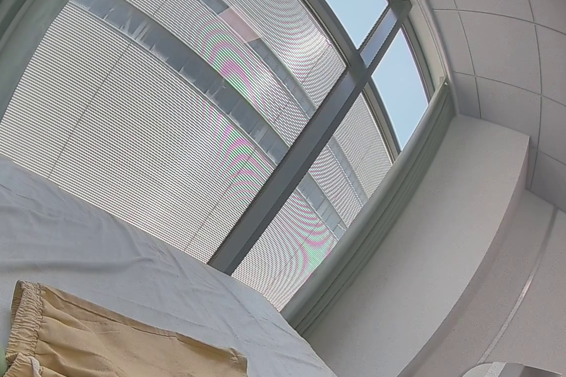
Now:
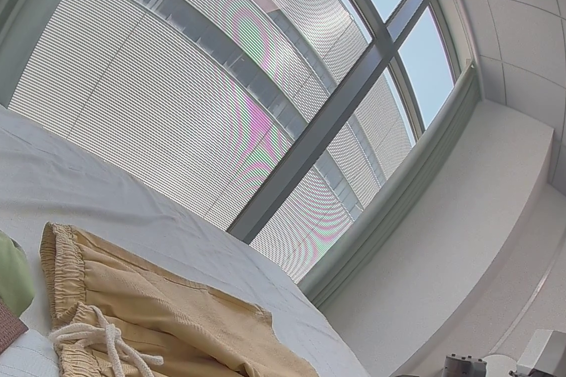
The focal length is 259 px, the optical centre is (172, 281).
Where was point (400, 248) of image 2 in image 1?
[386, 265]
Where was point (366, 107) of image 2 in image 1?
[344, 130]
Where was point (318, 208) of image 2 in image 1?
[302, 229]
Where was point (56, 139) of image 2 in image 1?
[39, 176]
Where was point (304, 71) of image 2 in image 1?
[284, 96]
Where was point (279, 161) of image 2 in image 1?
[262, 186]
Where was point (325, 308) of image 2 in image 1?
[312, 332]
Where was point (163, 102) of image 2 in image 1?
[144, 134]
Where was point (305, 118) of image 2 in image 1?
[286, 143]
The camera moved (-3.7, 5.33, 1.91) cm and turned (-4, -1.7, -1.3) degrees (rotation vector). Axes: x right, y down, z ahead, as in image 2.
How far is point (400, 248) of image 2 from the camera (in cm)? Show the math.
In image 1: (386, 265)
Lens distortion: too large to triangulate
Estimated depth ≈ 161.0 cm
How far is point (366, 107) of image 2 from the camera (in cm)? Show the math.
In image 1: (344, 130)
Lens distortion: too large to triangulate
Estimated depth ≈ 117.8 cm
